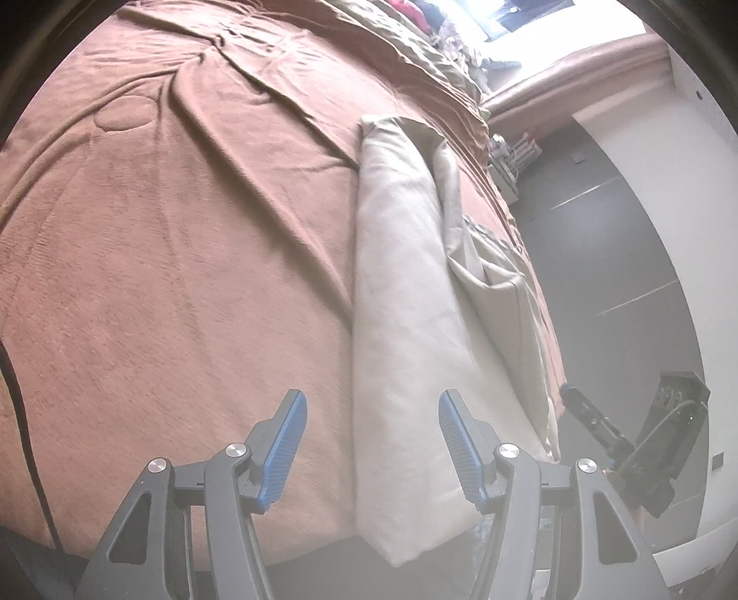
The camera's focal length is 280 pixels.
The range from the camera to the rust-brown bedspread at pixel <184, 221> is 0.114 meters.
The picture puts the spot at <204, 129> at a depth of 0.128 meters.
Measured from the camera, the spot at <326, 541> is 0.111 meters away.
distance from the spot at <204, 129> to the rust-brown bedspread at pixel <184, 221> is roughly 0.076 meters
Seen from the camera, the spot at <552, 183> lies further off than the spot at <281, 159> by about 1.220 meters.
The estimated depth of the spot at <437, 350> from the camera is 0.149 meters.
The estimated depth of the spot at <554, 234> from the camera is 1.386 meters.
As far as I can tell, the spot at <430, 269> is 0.163 meters from the camera.
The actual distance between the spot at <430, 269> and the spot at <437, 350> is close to 0.048 meters.
